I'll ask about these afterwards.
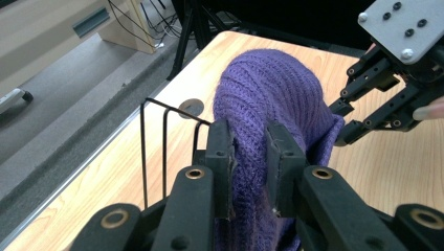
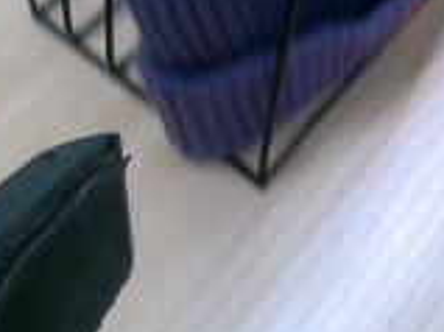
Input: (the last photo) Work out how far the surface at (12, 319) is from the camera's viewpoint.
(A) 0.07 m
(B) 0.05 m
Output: (A)
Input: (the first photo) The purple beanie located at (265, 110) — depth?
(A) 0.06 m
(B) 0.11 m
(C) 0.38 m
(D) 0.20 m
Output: (B)
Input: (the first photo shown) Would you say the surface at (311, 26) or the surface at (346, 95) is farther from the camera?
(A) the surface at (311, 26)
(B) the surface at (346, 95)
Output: (A)
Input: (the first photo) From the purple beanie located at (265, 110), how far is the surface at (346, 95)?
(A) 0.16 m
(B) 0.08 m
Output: (A)
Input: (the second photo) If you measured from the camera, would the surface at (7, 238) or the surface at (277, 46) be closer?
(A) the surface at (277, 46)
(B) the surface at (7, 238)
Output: (B)
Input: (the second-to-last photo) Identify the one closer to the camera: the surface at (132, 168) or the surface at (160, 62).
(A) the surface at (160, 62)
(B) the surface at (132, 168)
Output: (B)
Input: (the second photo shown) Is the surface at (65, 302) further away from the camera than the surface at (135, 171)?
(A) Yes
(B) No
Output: (B)
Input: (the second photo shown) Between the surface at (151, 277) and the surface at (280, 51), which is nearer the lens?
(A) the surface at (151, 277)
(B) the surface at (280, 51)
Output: (B)
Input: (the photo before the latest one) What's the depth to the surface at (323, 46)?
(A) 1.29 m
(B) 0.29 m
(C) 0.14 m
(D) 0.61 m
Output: (A)
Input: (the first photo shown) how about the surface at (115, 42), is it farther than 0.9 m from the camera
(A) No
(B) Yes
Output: (B)
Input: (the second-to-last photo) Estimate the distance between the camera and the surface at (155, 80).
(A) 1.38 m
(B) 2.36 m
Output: (A)
